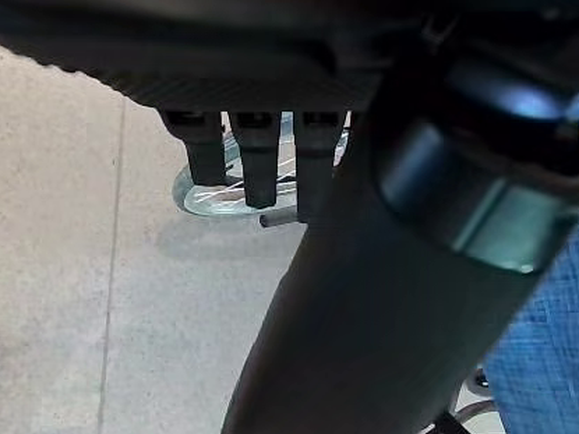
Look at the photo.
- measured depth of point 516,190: 4.5 cm
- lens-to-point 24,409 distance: 51.4 cm
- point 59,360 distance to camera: 53.1 cm
